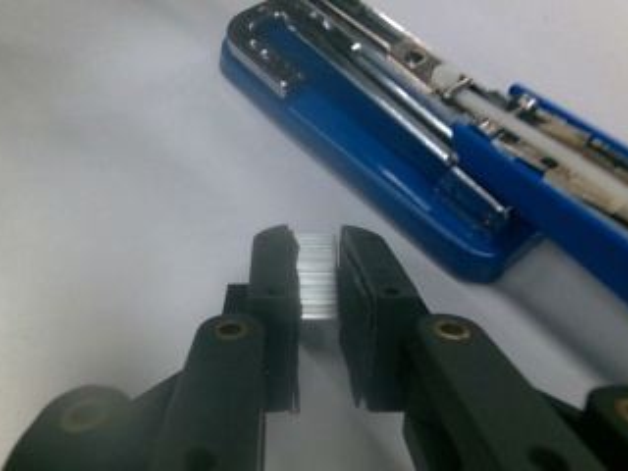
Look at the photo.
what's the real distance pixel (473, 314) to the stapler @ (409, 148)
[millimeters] Measured in 3D, the distance from pixel (473, 314) to the stapler @ (409, 148) is 50 mm.
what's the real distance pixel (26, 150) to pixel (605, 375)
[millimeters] Measured in 3D, the distance from pixel (26, 150) to pixel (605, 375) is 191 mm.
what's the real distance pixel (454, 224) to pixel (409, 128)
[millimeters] Measured in 3D, the distance from pixel (454, 224) to pixel (409, 128) is 30 mm.
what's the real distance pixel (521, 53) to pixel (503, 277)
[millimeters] Measured in 3D, the distance from pixel (521, 53) to pixel (503, 277) is 103 mm.
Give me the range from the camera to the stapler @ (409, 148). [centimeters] Looking through the camera, the stapler @ (409, 148) is about 12.8 cm away.
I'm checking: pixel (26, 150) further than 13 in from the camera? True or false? false
